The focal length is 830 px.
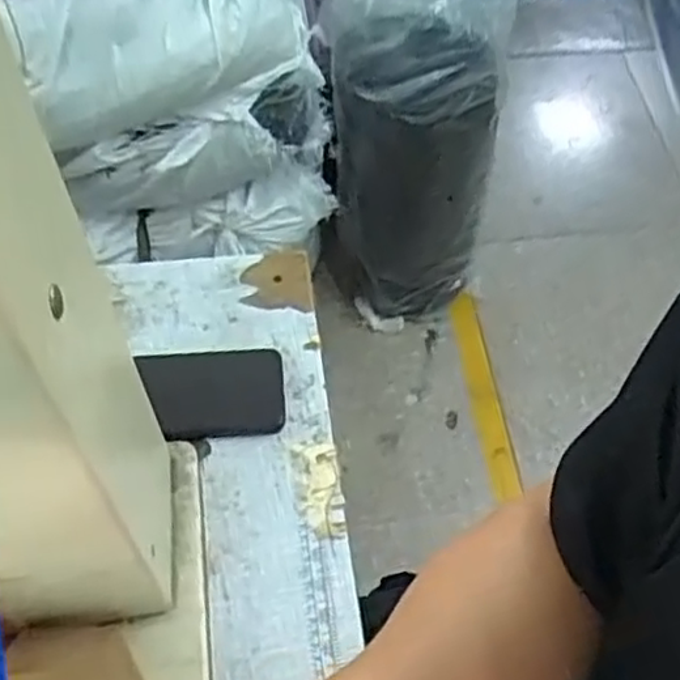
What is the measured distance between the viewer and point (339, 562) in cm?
67.8

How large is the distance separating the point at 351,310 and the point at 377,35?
2.173 feet

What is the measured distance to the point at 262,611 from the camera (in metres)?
0.65

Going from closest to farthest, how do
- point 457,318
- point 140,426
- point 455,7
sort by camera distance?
point 140,426, point 455,7, point 457,318

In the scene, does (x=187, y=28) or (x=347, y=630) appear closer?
(x=347, y=630)

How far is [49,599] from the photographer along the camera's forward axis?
1.973 ft

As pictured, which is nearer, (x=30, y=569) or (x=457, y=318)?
(x=30, y=569)

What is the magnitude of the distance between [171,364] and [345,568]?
0.804ft

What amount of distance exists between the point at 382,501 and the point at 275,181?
1.973 feet

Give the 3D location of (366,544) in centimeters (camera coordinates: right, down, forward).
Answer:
(4.8, 36.7, 148.2)

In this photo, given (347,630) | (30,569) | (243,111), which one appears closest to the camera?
(30,569)

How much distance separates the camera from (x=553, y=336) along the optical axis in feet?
5.49

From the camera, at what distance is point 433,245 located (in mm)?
1517

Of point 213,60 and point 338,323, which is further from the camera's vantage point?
point 338,323

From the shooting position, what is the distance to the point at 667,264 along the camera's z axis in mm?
1931

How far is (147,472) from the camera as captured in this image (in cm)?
72.6

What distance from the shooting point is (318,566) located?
26.57 inches

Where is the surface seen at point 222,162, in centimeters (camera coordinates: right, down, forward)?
(-17.4, -26.4, 127.7)

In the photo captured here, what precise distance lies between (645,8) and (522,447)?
1.28 metres

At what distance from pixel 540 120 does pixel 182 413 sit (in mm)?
1546

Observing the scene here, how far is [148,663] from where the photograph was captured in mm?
637

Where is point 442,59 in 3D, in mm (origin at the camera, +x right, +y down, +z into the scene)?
(144, -392, 1175)

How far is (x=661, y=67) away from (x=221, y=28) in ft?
4.66
